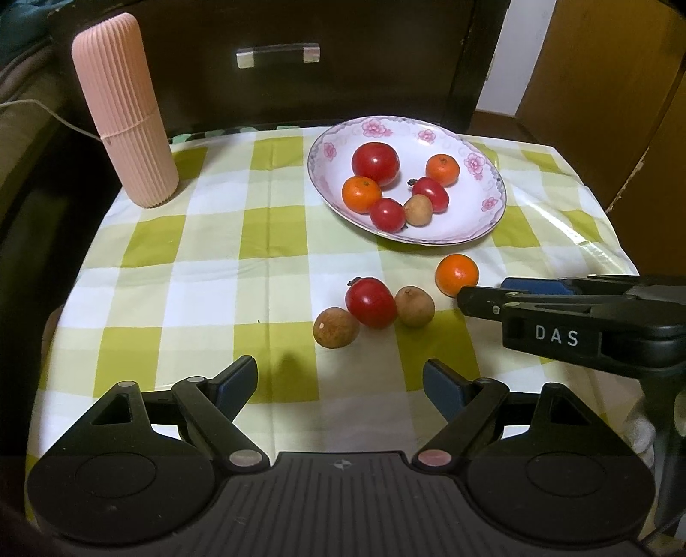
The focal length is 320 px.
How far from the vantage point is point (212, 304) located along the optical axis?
8.77 inches

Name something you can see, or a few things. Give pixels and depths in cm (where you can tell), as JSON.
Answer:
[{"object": "pink ribbed cylinder", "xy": [124, 112], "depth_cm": 18.2}, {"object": "white floral plate", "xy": [485, 219], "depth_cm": 25.4}, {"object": "red tomato", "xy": [370, 302], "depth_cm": 20.8}, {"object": "wooden cabinet", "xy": [609, 94]}]

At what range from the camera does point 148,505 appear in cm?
4.1

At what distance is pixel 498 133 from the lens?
805 mm

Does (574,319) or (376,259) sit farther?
(376,259)

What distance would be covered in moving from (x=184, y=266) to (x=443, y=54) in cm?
38.4

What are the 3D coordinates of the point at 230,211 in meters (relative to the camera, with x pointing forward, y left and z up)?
(0.273, 0.101, 0.071)

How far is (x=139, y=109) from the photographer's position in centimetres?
19.1

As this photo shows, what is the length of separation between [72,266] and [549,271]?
477 mm

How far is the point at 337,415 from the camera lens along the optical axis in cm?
19.0

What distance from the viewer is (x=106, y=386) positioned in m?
0.18

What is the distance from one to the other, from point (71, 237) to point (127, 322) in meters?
0.19

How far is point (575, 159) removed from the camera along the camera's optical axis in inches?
24.48

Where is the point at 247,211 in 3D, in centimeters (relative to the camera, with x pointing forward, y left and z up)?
(27.3, 8.4, 7.0)

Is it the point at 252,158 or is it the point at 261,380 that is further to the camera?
the point at 252,158

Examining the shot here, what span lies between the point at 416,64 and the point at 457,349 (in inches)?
13.43

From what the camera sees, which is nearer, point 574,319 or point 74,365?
point 574,319

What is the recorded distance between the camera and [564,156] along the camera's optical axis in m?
0.66
